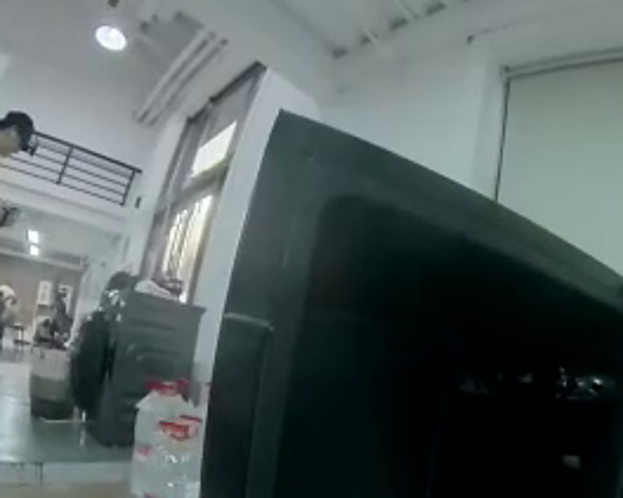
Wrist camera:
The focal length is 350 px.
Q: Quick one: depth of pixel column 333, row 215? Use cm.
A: Approx. 22.0 centimeters.
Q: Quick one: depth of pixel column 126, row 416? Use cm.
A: Approx. 205.6 centimeters.
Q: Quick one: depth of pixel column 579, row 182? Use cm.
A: Approx. 141.7 centimeters.
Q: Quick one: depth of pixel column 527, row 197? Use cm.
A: Approx. 159.4 centimeters.
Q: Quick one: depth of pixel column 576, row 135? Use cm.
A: Approx. 151.4 centimeters.
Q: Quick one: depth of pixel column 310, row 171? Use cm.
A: Approx. 20.8 centimeters.
